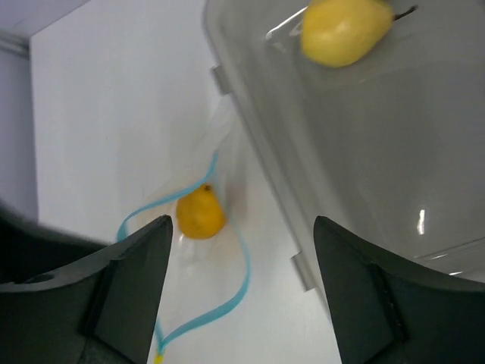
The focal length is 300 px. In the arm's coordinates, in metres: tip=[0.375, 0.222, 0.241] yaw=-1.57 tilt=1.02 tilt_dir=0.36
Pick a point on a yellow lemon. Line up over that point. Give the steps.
Yellow lemon: pixel (345, 30)
Spot straight below the gripper: (340, 209)
Offset right in the image ≈ 0.025 m
Offset up in the image ≈ 0.171 m
Image right, in the arm's axes = (cos(yaw), sin(yaw)) = (cos(-1.57), sin(-1.57)) = (0.001, -1.000)
Image up, in the arm's axes = (-sin(yaw), cos(yaw)) = (1.000, 0.001)
Move = offset right · image right + offset up · image up = 0.025 · (0.001, -1.000) + 0.171 · (1.000, 0.001) = (0.171, -0.025) m
Target = tip + move = (0.375, 0.222) + (0.171, -0.025) = (0.546, 0.197) m
Distance to move = √(0.171² + (-0.025)²) = 0.173 m
Already lined up (within 0.02 m)? 0.173 ≥ 0.02, so no
